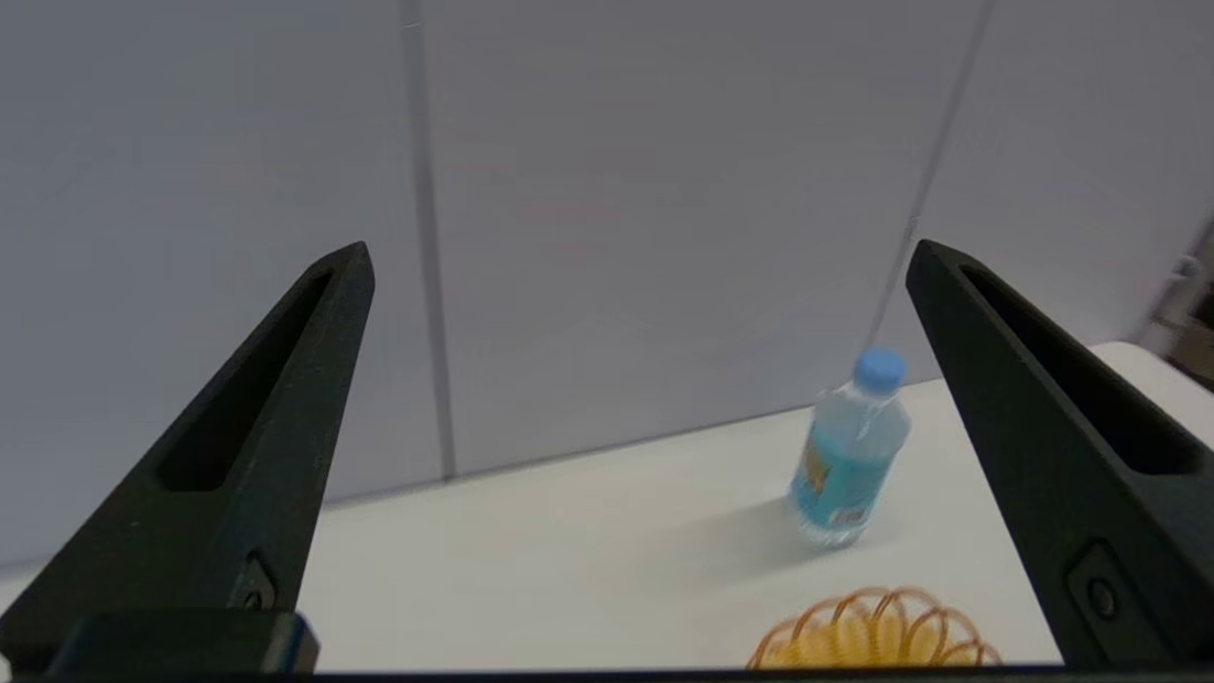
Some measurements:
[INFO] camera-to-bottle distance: 0.511 m
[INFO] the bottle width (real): 0.061 m
